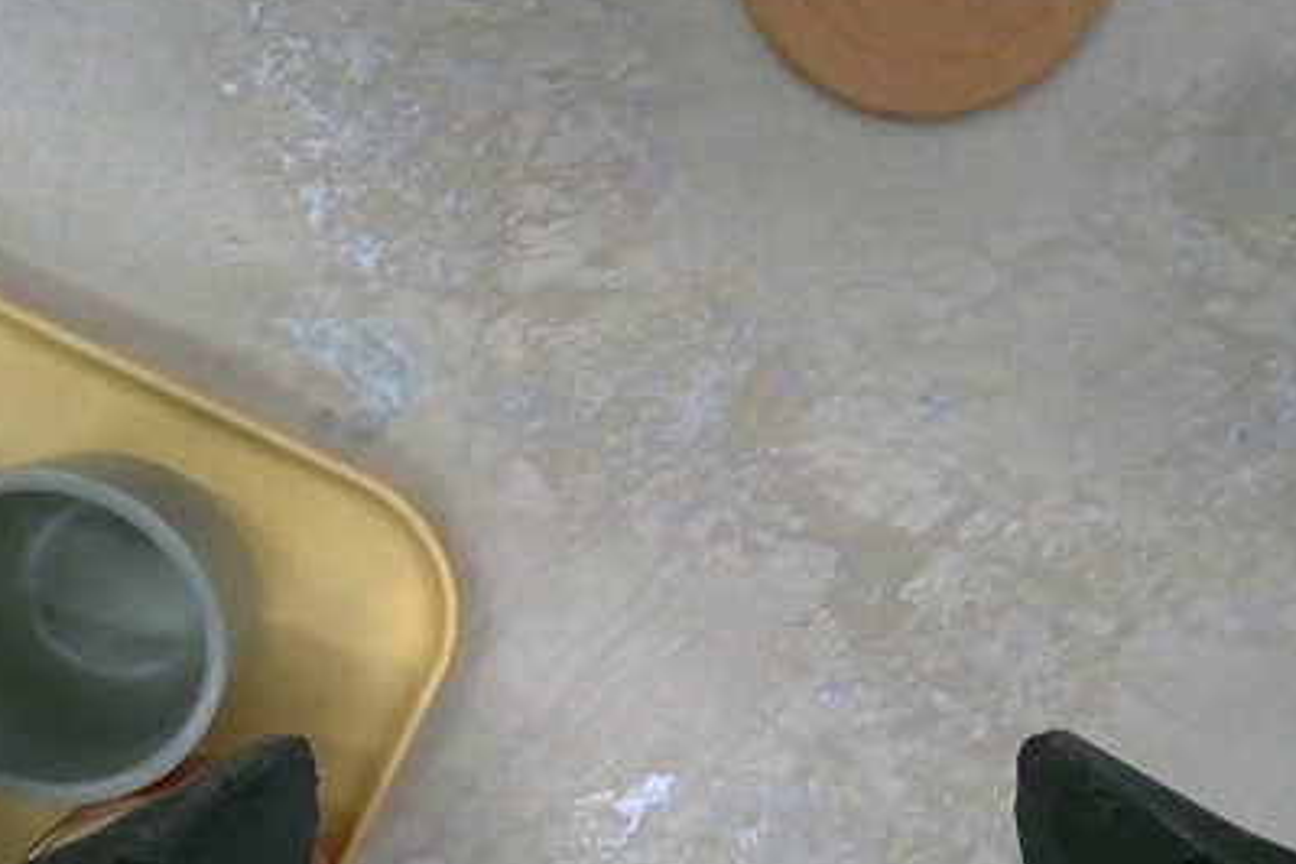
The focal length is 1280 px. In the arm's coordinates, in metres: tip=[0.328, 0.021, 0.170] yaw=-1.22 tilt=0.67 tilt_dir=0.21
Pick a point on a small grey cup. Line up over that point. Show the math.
Small grey cup: pixel (50, 628)
Where the gripper would land: (598, 535)
Gap right in the image ≈ -0.123 m
Gap up in the image ≈ -0.016 m
Image right, in the arm's axes = (cos(yaw), sin(yaw)) = (cos(-1.22), sin(-1.22)) = (0.344, -0.939)
Image up, in the arm's axes = (-sin(yaw), cos(yaw)) = (0.939, 0.344)
Move = gap right * image right + gap up * image up = -0.123 * (0.344, -0.939) + (-0.016) * (0.939, 0.344) = (-0.057, 0.110) m
New position = tip + move = (0.328, 0.021) + (-0.057, 0.110) = (0.271, 0.131) m
Length of the move = sqrt((-0.057)^2 + 0.110^2) = 0.124 m
Lined up to begin with (within 0.02 m)? 0.124 >= 0.02, so no
